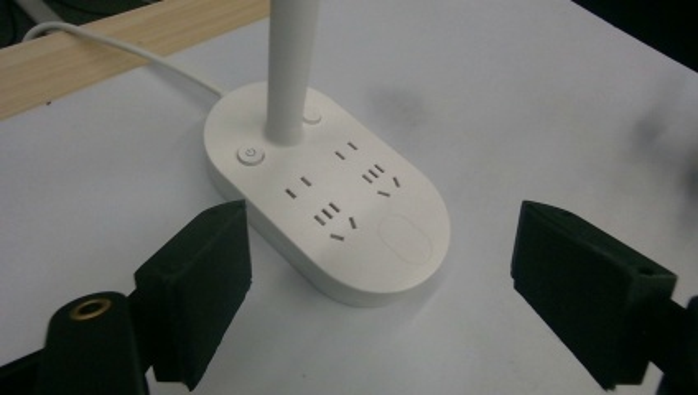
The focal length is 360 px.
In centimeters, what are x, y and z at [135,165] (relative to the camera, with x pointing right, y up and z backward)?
(-14.2, 2.2, -23.6)

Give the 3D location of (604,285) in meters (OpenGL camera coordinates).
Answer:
(0.051, -0.018, -0.071)

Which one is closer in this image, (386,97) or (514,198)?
(514,198)

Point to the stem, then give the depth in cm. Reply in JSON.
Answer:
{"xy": [292, 74], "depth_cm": 18.3}

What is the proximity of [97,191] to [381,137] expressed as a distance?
0.202 m

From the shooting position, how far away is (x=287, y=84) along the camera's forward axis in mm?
188

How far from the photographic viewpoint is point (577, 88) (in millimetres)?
389

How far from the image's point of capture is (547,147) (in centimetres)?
33.0

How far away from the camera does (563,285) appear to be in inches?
3.19

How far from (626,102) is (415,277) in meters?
0.365

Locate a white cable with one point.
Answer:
[163,63]

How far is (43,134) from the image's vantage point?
0.233 m

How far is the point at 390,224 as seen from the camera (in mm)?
215

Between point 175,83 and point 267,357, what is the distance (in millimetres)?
216

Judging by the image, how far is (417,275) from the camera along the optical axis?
202 millimetres

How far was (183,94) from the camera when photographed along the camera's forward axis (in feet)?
0.897

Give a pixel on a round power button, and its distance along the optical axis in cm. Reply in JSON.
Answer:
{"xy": [251, 157], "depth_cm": 21.7}

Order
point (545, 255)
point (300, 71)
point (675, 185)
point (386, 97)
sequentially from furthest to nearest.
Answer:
point (675, 185), point (386, 97), point (300, 71), point (545, 255)

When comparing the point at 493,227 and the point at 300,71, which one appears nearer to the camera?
the point at 300,71

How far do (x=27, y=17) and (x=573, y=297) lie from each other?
6.257 feet
